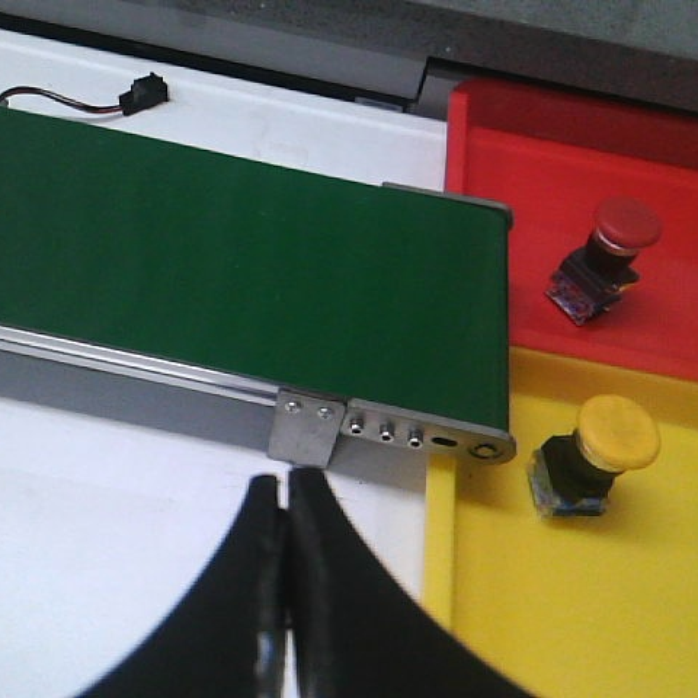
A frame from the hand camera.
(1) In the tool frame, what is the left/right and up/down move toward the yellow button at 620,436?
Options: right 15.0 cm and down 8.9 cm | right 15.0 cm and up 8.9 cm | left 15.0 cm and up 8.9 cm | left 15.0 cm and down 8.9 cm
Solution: right 15.0 cm and down 8.9 cm
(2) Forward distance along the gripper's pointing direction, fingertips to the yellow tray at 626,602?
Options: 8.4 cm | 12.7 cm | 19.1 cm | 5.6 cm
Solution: 19.1 cm
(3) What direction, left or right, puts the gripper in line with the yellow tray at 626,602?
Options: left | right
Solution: right
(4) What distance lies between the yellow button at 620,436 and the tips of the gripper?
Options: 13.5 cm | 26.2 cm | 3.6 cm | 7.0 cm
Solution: 26.2 cm
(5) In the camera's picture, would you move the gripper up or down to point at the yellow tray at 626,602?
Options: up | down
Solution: down
